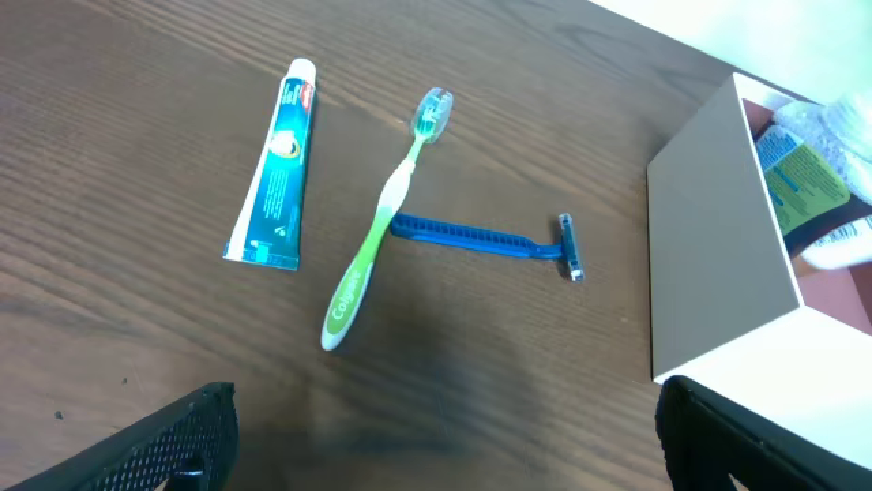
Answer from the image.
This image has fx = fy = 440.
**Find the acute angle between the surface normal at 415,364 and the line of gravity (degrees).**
0°

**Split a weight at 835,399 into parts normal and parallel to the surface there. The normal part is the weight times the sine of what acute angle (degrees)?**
1°

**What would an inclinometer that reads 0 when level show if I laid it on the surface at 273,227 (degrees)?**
13°

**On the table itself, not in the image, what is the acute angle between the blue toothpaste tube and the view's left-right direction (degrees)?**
85°

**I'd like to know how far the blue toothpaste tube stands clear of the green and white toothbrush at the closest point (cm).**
2.3 cm

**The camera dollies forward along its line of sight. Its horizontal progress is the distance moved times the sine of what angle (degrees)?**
37°

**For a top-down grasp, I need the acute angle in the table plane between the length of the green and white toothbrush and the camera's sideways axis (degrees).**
73°

